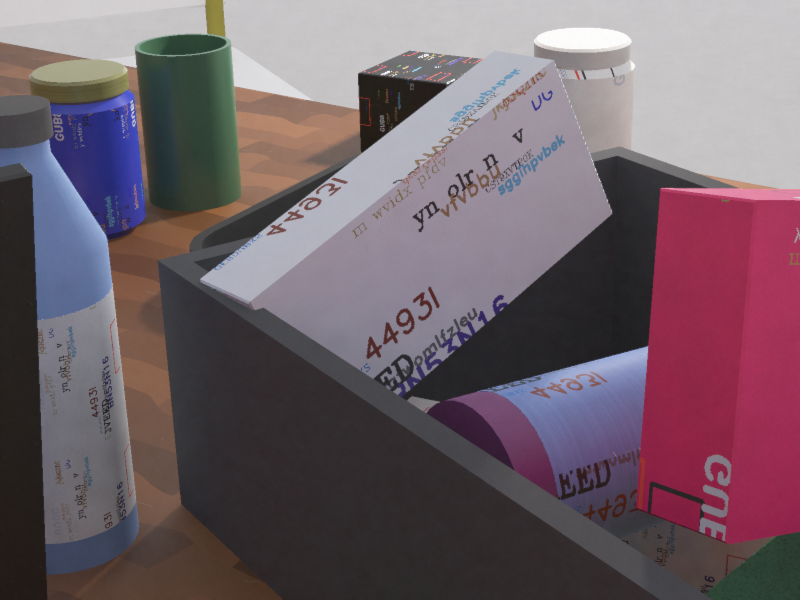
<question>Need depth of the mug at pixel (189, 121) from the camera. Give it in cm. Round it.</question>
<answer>103 cm</answer>
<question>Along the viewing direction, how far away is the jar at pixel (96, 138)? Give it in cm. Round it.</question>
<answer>97 cm</answer>
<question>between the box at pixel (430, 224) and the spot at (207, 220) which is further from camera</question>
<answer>the spot at (207, 220)</answer>
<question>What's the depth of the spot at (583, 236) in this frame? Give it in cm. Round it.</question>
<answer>69 cm</answer>
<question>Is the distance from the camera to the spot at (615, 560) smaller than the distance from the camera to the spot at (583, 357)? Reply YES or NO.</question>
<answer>YES</answer>
